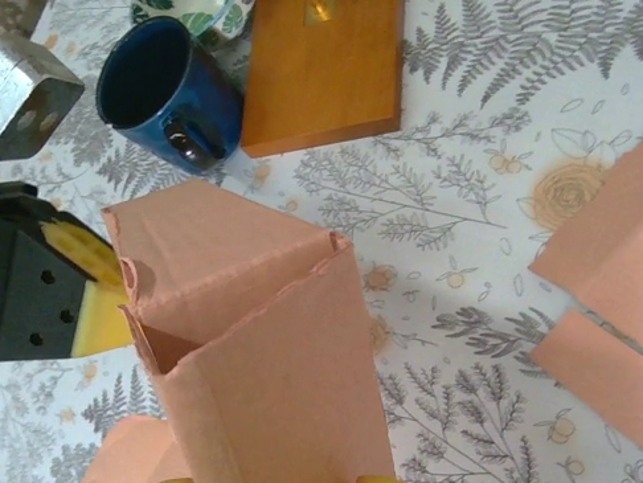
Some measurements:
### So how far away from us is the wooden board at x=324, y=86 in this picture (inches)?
Approx. 14.5 inches

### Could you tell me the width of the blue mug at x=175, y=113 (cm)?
Approx. 8.2 centimetres

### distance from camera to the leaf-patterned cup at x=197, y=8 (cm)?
Approx. 45.8 centimetres

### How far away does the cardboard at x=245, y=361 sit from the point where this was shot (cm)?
Approx. 7.1 centimetres

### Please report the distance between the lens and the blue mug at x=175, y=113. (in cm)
Approx. 34.9 centimetres

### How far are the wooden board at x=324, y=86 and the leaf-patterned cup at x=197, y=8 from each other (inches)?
Approx. 6.9 inches

